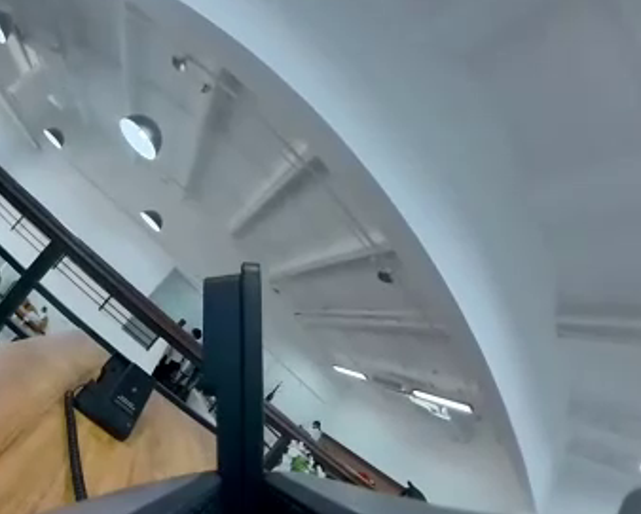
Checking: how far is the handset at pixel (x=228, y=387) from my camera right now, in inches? About 3.4 in from the camera.
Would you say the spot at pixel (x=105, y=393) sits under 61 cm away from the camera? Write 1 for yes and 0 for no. 1
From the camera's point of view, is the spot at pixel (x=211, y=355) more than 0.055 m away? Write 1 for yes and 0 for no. 1
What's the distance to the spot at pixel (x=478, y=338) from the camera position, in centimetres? The depth is 182.6 cm.
